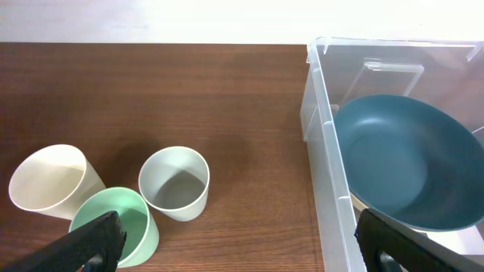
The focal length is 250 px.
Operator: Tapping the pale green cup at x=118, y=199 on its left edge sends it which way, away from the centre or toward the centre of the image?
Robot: toward the centre
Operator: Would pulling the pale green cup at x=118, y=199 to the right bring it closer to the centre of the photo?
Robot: yes
